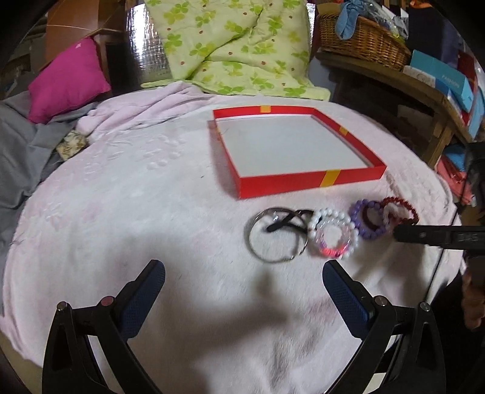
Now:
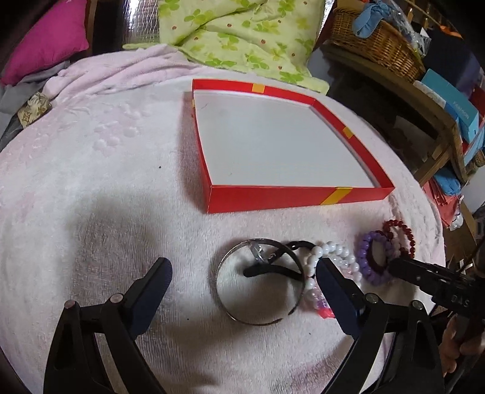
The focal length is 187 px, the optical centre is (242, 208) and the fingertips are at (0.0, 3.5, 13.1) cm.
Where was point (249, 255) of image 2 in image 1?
[269, 220]
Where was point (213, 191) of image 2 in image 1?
[242, 181]
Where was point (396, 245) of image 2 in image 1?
[387, 209]
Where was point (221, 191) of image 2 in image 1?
[247, 180]
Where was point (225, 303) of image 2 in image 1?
[255, 250]
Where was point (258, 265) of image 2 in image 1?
[275, 224]
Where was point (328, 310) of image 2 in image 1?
[328, 250]
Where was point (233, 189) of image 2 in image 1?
[255, 179]
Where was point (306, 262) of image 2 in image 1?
[309, 221]
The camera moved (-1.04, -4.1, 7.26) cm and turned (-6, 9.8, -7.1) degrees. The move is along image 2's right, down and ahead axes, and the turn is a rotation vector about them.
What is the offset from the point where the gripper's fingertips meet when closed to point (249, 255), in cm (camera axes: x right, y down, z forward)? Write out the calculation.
Match in image 1: (269, 220)
Lens distortion: small
With the camera's turn undone = (269, 220) rotated by (6, -9.8, 7.1) degrees = (236, 202)
Parallax in y = 202 − 255 = -53 px
Pixels from centre = 202 − 208 = -6 px
Depth = (focal length × move down − pixels from centre × move ahead) / parallax = (187 × (-4.1) − (-6) × 7.26) / (-53) = (-766.7 − (-43.56)) / (-53) = -723.14 / (-53) = 13.6 cm
Right of the camera ≈ 0.5 cm
Down from the camera ≈ 3.6 cm
Offset = (right, down, depth) − fingertips = (0.5, 3.6, 13.6) − (0.0, 3.5, 13.1) = (0.5, 0.1, 0.5) cm
Between the fingers? yes
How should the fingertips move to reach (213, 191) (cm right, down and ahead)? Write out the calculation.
Match in image 1: (242, 181)
Lens distortion: small
With the camera's turn undone = (242, 181) rotated by (6, -9.8, 7.1) degrees = (214, 158)
Parallax in y = 158 − 191 = -33 px
Pixels from centre = 158 − 208 = -50 px
Depth = (focal length × move down − pixels from centre × move ahead) / parallax = (187 × (-4.1) − (-50) × 7.26) / (-33) = (-766.7 − (-363)) / (-33) = -403.7 / (-33) = 12.2 cm
Right of the camera = (x − centre x) × depth / focal length = (213 − 242) × 12.2 / 187 = -1.9 cm
Down from the camera = (y − centre y) × depth / focal length = (191 − 208) × 12.2 / 187 = -1.1 cm
Offset = (right, down, depth) − fingertips = (-1.9, -1.1, 12.2) − (0.0, 3.5, 13.1) = (-1.9, -4.6, -0.9) cm
Between the fingers? no
